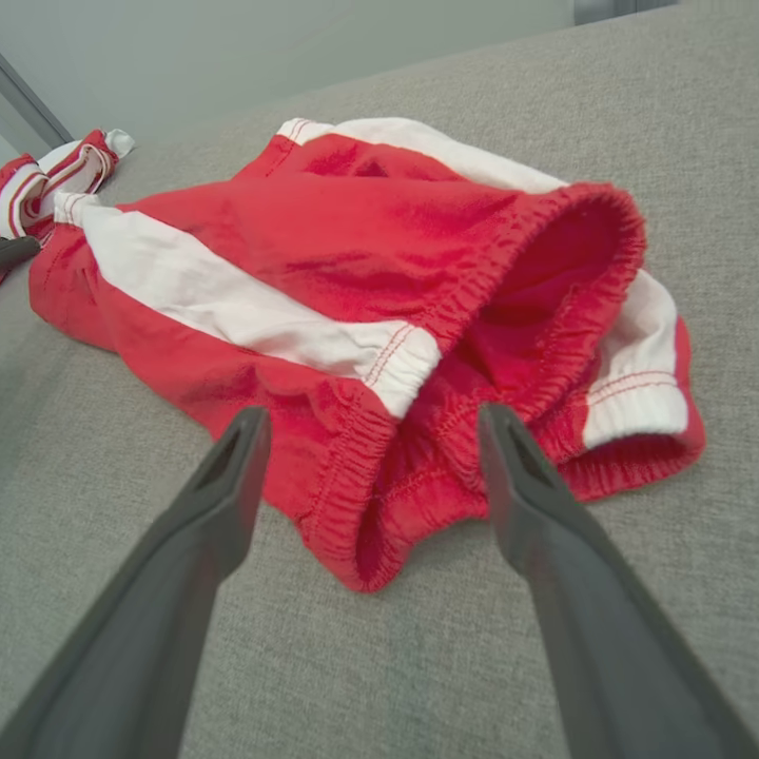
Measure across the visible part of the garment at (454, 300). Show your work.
Physical size ≈ 17.7 cm
Edges: (180, 407), (642, 227)
Apparent size = sqrt((642 - 180)^2 + (407 - 227)^2) = 496 px
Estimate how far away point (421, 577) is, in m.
0.157
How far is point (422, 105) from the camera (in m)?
0.307
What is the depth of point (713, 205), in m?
0.182
